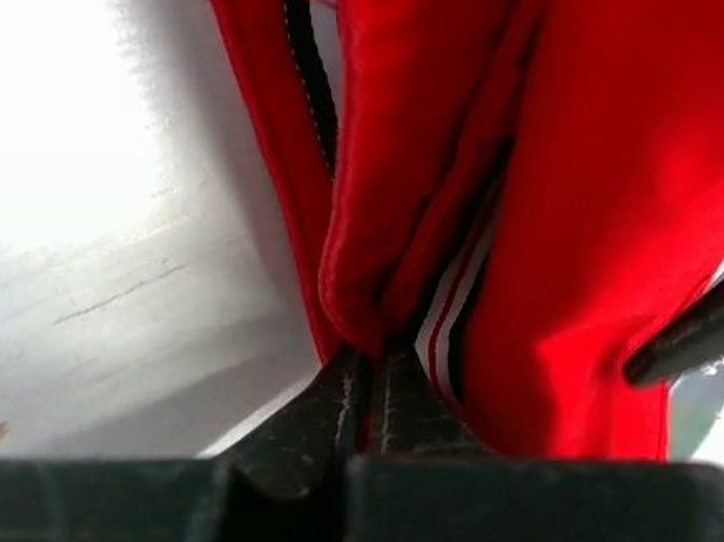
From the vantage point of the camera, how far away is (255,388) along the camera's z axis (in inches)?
5.51

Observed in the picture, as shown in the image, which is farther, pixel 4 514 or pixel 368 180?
pixel 368 180

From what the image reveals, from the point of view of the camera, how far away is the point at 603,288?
10.3 cm

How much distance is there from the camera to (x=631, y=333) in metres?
0.118

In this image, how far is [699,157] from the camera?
90mm

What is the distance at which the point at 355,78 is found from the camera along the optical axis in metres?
0.091

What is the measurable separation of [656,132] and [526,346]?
4.3 cm

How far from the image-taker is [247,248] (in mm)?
120

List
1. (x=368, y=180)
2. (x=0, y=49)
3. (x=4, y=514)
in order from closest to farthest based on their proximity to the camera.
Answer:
(x=4, y=514) < (x=0, y=49) < (x=368, y=180)

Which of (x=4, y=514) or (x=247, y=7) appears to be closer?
(x=4, y=514)

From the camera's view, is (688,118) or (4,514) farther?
(688,118)

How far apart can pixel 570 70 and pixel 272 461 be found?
6.8cm

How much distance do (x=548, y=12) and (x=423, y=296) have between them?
0.060 metres

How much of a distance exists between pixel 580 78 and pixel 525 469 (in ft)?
0.227

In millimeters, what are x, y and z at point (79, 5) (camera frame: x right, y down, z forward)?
(-35, -33, 82)

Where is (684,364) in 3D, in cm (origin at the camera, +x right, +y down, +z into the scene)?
(6.5, 1.9, 12.6)

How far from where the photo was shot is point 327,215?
4.89 inches

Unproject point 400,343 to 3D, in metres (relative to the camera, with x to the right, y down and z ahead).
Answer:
(0.008, 0.015, 0.131)

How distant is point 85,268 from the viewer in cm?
9.9

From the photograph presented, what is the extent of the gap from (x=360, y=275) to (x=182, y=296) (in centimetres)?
3.1

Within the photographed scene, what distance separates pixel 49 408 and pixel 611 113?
96 mm

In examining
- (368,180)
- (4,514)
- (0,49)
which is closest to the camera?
(4,514)

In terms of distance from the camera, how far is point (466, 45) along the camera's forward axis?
9.6cm
